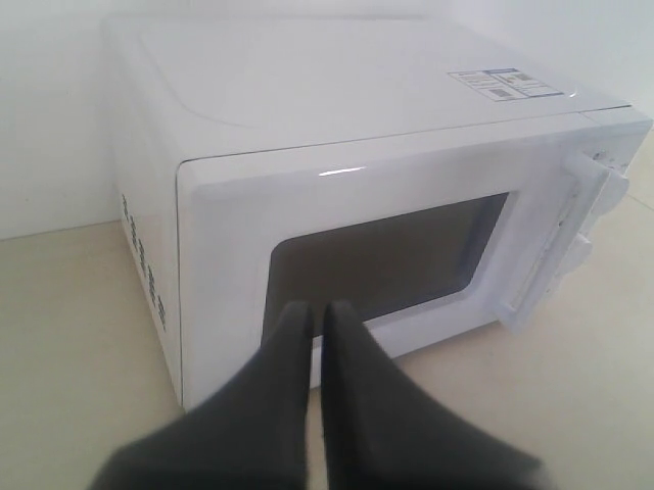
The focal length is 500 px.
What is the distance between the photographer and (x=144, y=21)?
47.5 cm

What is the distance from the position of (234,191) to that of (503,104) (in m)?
0.237

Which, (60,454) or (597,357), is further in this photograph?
(597,357)

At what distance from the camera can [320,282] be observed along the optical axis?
371 mm

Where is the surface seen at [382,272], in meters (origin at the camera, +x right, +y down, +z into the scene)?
(0.046, 0.040, 0.400)

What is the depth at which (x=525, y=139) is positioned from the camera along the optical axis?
36.2cm

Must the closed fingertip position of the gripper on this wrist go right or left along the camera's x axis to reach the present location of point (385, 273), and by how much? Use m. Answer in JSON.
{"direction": "right", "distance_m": 0.047}

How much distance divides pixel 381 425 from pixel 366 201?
0.267 meters

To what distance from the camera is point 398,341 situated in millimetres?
475

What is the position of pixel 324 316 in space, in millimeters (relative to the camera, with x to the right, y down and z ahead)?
(0, 20, 105)

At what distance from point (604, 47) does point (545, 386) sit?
23.49 inches

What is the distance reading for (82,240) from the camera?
58.6 cm

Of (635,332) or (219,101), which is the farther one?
(635,332)

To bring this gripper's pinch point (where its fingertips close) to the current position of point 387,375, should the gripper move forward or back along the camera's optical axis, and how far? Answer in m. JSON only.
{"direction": "back", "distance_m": 0.037}

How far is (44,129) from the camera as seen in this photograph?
51.0 centimetres

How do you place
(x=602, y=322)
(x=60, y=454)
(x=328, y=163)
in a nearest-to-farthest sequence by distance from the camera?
(x=328, y=163) → (x=60, y=454) → (x=602, y=322)

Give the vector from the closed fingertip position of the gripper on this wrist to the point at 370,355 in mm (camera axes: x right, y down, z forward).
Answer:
(6, -8, -30)

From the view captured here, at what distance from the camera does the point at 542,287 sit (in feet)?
1.465

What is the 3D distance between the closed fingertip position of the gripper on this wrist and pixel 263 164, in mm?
190

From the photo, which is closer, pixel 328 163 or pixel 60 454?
pixel 328 163

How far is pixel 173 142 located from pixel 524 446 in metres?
0.379

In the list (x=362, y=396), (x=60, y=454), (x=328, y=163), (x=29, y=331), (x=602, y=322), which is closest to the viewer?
(x=362, y=396)

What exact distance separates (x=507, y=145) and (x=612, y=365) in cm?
30.8

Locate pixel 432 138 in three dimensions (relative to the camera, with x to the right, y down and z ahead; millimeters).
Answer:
(73, -57, 342)

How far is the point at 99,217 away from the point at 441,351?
1.367 ft

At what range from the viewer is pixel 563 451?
435mm

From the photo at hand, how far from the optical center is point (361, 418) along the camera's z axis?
6.8 centimetres
